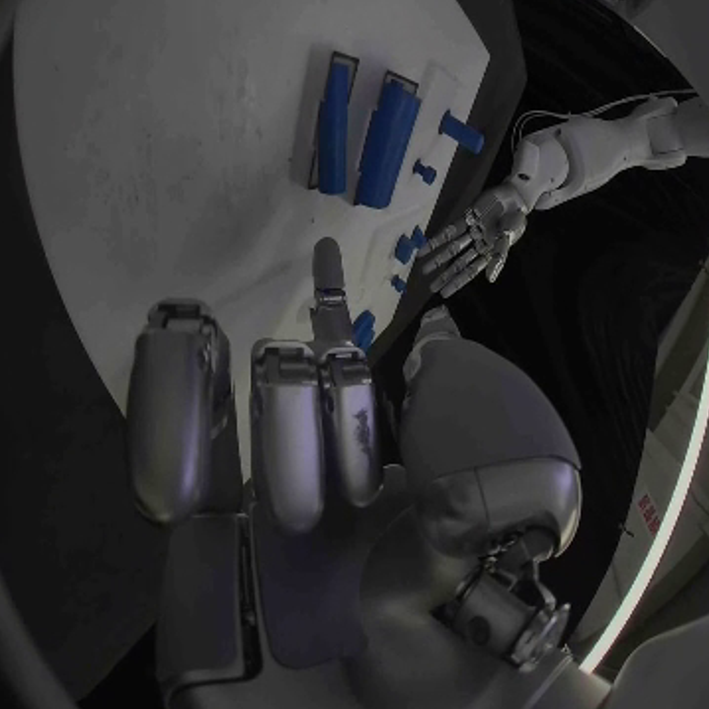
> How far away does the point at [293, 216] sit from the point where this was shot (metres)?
It's roughly 0.146 metres from the lens.
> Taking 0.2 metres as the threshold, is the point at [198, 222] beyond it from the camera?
No.
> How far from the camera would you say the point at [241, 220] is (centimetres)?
11.9 centimetres or so.
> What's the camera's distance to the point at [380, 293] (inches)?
13.5 inches.
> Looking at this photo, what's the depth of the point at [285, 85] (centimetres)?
9.2 centimetres or so.
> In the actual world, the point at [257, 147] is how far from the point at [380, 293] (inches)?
10.0 inches
